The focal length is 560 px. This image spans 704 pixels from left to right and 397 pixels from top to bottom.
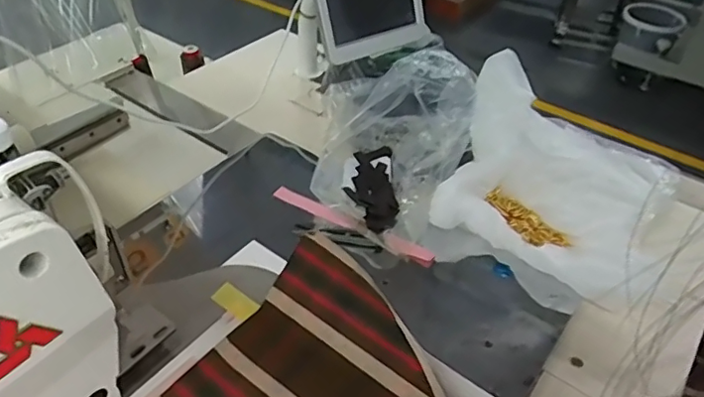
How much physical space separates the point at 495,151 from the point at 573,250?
0.15m

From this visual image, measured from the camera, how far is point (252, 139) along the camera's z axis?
78.7cm

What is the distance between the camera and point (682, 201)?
73.5 cm

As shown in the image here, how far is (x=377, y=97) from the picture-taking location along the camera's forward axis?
684 millimetres

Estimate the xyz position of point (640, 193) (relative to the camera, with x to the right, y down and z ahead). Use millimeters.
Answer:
(340, -6, 655)

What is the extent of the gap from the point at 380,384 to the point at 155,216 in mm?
1090

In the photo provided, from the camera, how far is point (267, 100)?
84.3cm

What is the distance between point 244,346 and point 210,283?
78mm

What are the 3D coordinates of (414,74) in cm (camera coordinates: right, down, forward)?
(7.4, -14.5, 65.1)

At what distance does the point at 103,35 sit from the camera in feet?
3.23

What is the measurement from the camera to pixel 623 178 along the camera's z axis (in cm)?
67.2

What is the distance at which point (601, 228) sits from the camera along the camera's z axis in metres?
0.62

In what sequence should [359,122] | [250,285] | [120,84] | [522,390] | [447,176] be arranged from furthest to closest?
[120,84], [359,122], [447,176], [250,285], [522,390]

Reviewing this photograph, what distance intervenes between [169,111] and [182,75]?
10.38 inches

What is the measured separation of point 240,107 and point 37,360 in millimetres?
604

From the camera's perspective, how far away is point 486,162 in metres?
0.69

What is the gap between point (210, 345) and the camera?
1.678ft

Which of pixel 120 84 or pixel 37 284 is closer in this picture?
pixel 37 284

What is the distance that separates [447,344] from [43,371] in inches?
13.74

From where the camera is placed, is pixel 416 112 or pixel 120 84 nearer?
pixel 416 112

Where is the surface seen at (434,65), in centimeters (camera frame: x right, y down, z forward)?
(9.5, -15.3, 63.9)

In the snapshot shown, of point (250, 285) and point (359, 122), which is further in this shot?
point (359, 122)

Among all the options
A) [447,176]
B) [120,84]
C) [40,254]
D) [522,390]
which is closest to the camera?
[40,254]
